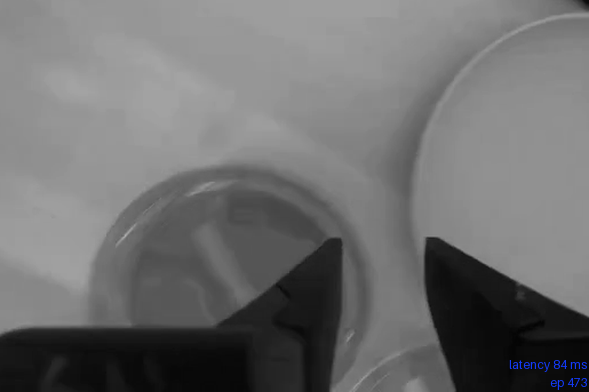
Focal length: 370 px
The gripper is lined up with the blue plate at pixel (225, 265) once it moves 3 inches left and 3 inches down.
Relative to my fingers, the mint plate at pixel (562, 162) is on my right.
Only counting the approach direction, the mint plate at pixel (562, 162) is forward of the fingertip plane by 6 inches.
